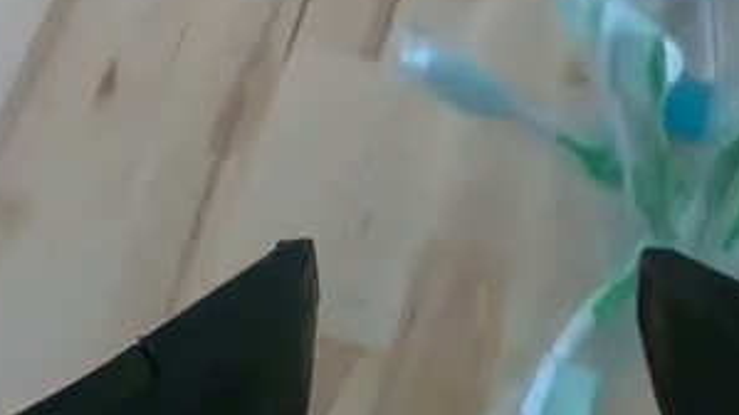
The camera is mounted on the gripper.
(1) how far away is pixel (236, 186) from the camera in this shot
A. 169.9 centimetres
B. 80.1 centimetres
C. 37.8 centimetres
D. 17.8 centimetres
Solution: C.
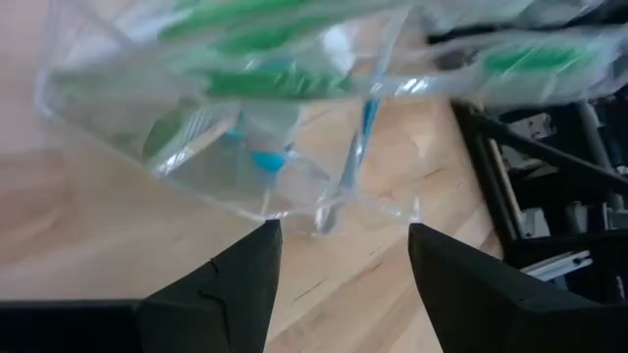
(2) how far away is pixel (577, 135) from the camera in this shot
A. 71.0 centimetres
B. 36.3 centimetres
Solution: A.
